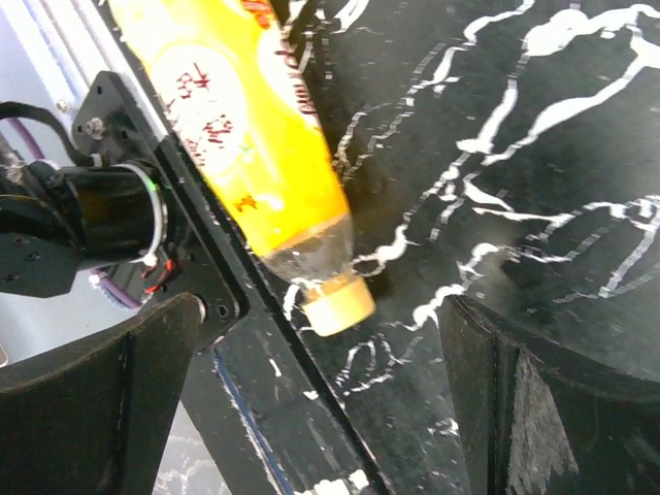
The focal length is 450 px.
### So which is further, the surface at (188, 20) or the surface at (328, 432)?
The surface at (328, 432)

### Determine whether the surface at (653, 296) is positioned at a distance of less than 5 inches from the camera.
No

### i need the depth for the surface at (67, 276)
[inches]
9.3 inches

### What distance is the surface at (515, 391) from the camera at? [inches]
3.4 inches

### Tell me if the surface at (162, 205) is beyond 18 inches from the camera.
No

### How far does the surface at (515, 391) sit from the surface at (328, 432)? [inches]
7.6 inches

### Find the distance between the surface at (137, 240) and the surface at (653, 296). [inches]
10.3 inches

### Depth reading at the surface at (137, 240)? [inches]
10.7 inches

